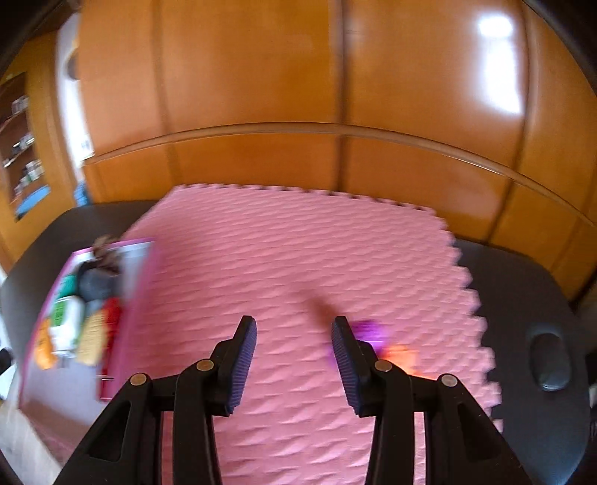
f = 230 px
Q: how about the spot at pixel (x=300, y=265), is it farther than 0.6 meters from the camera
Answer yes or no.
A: No.
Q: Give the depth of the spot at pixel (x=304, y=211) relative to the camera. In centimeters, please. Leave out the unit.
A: 38.5
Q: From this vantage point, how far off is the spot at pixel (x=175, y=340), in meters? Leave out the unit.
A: 0.210
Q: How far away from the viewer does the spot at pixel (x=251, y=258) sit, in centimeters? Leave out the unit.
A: 30.1
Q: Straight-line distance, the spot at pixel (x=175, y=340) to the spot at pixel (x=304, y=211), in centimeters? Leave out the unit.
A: 28.2
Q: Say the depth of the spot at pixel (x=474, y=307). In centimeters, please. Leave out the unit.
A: 23.4
